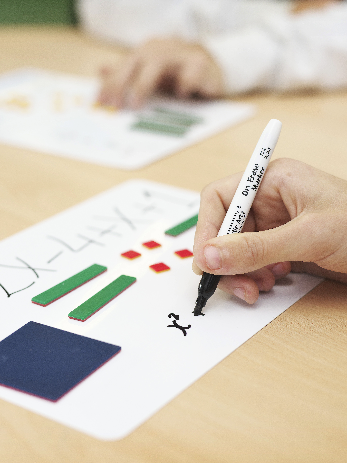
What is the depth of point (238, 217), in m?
0.576
